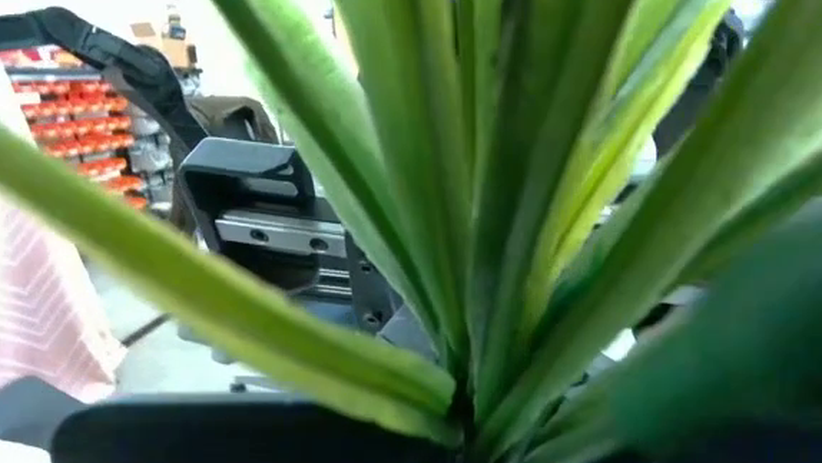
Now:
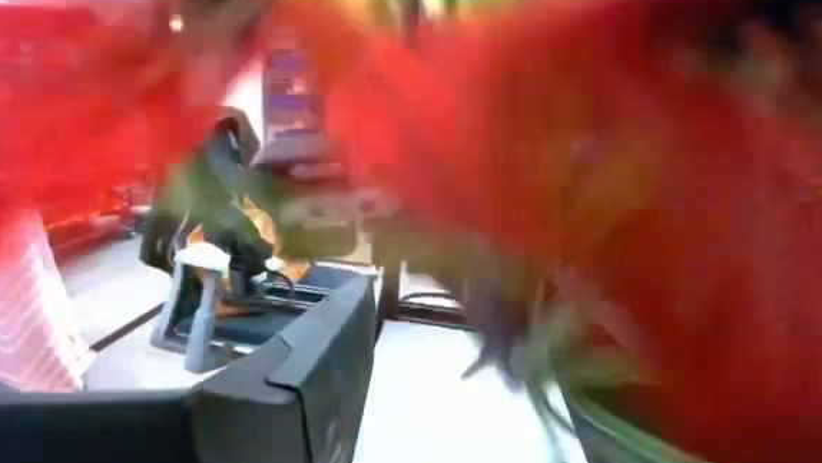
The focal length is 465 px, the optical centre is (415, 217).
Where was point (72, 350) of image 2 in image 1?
[103, 346]
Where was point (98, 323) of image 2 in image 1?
[127, 318]
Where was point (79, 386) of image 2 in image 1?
[111, 380]
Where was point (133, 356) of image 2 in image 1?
[163, 350]
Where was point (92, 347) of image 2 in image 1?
[122, 343]
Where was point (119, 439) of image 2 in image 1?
on the gripper
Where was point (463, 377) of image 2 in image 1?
hidden
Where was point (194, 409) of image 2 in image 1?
on the gripper
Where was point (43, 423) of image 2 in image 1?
on the gripper
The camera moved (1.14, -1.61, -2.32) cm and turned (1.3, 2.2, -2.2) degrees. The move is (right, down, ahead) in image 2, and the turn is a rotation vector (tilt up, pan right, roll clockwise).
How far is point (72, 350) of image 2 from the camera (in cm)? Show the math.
In image 1: (103, 346)
Lens distortion: small
With the camera's turn undone = (103, 346) rotated by (-1.3, -2.2, 2.2) degrees = (69, 348)
Disparity in x = 69 - 72 = -3 px, too small to triangulate
Depth: about 182.3 cm
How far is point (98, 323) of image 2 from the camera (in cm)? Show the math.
In image 1: (127, 318)
Lens distortion: small
With the camera's turn undone = (127, 318) rotated by (-1.3, -2.2, 2.2) degrees = (96, 320)
Disparity in y = 320 - 323 = -3 px, too small to triangulate
Depth: about 230.0 cm
